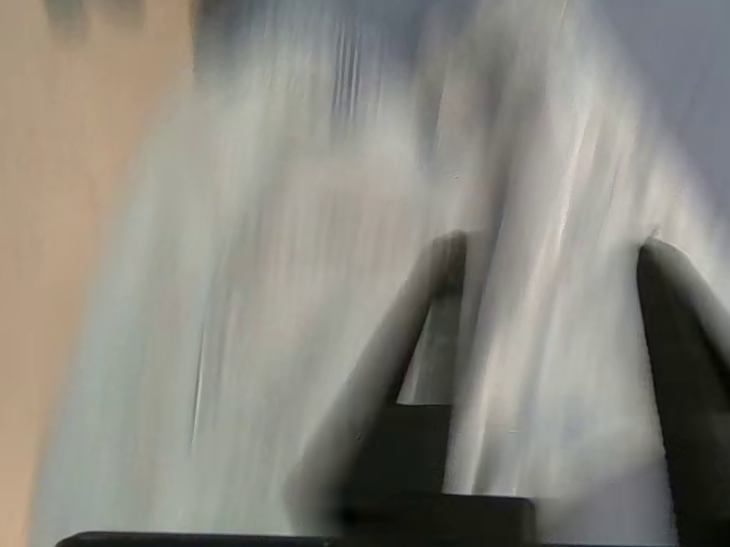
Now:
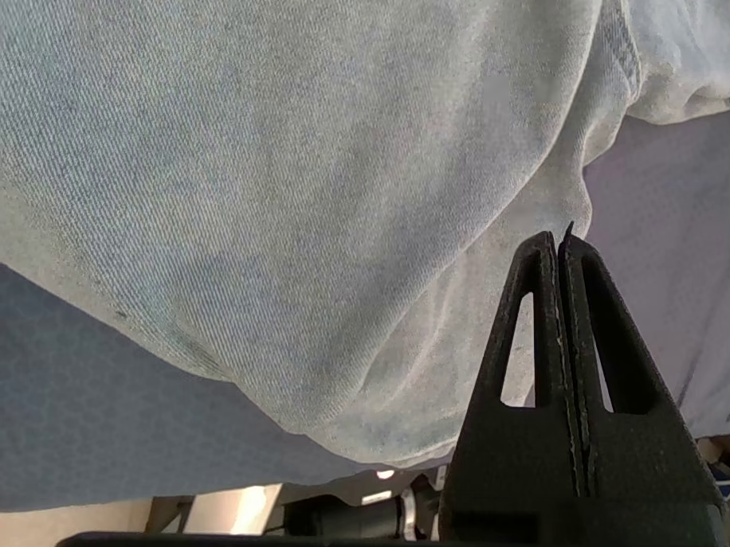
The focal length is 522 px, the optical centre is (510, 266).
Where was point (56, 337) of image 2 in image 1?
out of view
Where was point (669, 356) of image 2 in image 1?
out of view
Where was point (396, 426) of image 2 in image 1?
out of view
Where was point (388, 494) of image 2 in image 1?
out of view
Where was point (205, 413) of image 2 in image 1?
out of view
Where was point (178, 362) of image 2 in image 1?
out of view
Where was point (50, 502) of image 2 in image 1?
out of view
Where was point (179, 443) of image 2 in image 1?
out of view
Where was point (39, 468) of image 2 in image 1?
out of view
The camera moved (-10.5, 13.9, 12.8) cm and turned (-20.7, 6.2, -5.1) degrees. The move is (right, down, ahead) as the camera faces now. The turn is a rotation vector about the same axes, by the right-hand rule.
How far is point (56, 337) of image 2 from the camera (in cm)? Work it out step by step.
In image 1: out of view, so can't triangulate
Depth ≈ 20.2 cm
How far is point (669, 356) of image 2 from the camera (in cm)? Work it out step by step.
In image 1: out of view, so can't triangulate
Depth ≈ 44.4 cm
